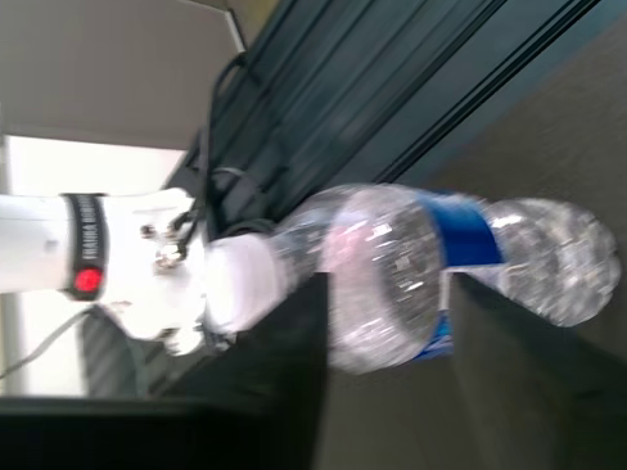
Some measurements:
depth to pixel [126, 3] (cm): 203.6
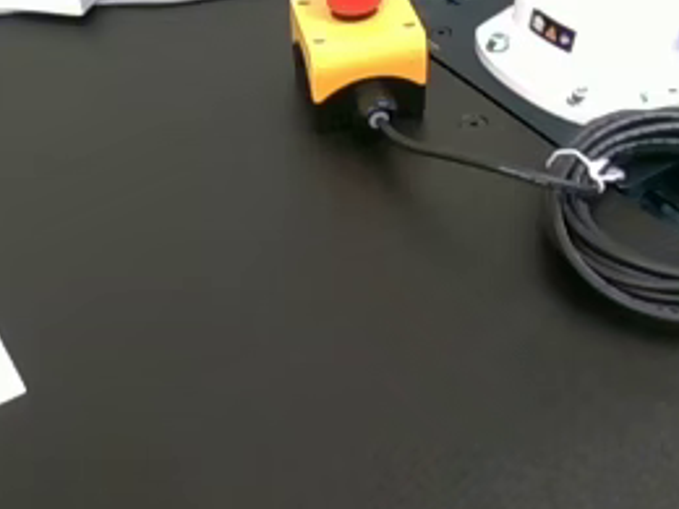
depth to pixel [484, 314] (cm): 55.3
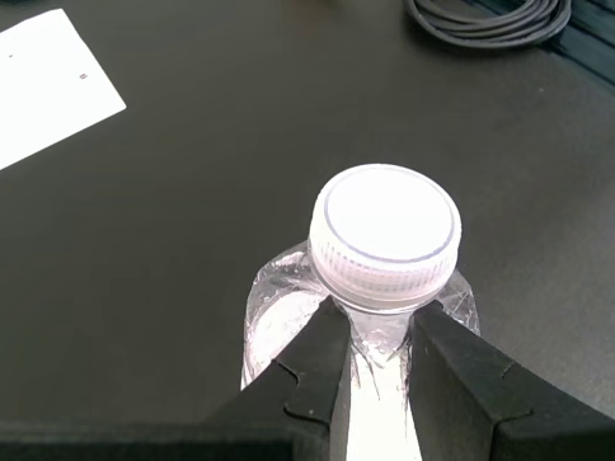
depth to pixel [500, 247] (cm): 35.8
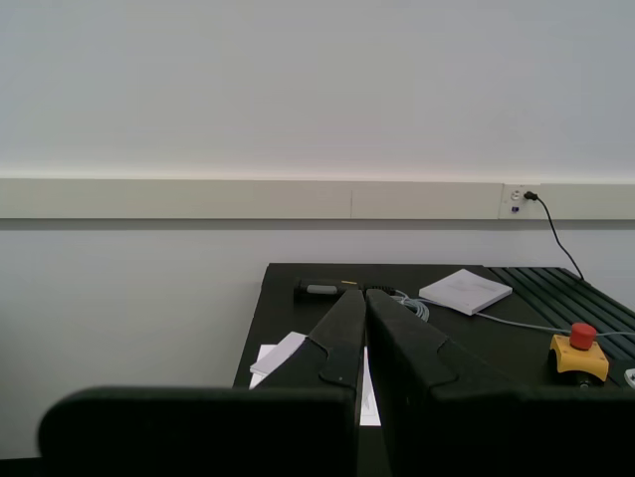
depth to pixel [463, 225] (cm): 120.3
